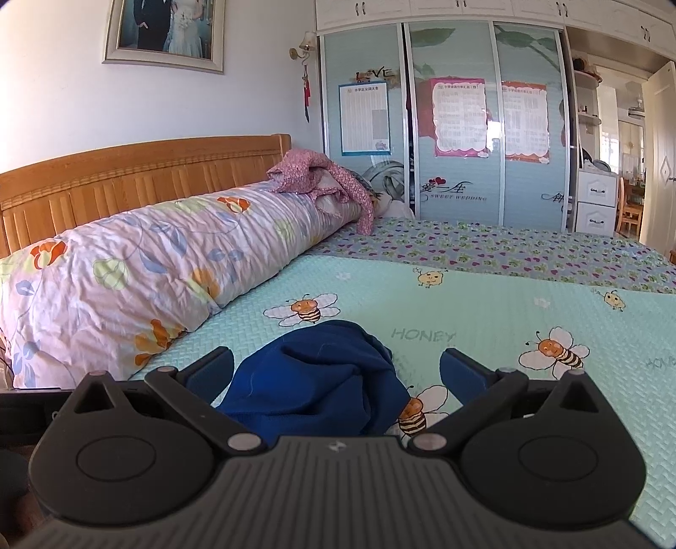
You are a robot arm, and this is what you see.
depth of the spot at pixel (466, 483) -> 0.043 meters
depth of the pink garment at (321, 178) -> 1.205 meters
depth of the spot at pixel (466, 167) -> 2.128 meters
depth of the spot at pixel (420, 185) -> 2.323 meters
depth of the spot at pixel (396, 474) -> 0.047 meters
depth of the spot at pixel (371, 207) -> 1.349 meters
